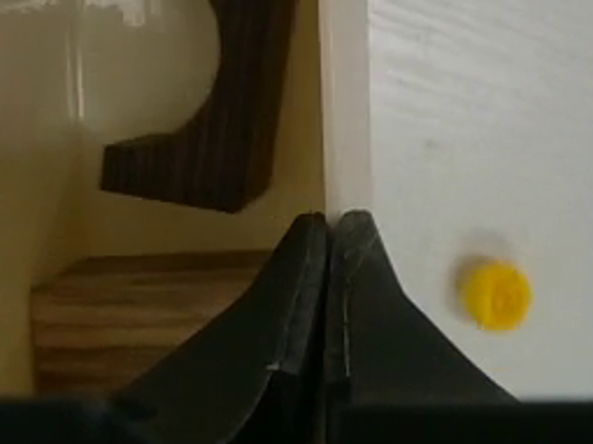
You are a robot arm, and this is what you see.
Operator: Sweeping the dark arch block seen at 231,52 farther from the light brown block seen at 138,314: fingers go on which side of the dark arch block seen at 231,52, right or left, in the camera view?
Robot: left
Operator: To slide the tiny yellow bead seen at 494,291 until it touches the dark arch block seen at 231,52, which way, left or right, must the tiny yellow bead seen at 494,291 be pushed as seen in the image?
Robot: left
Operator: If the arm must grab whichever item is horizontally nearer the right edge of the image, which does it take, the light brown block seen at 138,314 or the tiny yellow bead seen at 494,291?
Robot: the tiny yellow bead
Operator: Suppose the lens is sharp at the distance of the light brown block seen at 138,314. Is the tiny yellow bead seen at 494,291 blurry from being in front of the focus or behind the focus?
Robot: behind the focus
Operator: Would the tiny yellow bead seen at 494,291 need a longer hook than the light brown block seen at 138,314 to pull it in to the camera?
Robot: yes
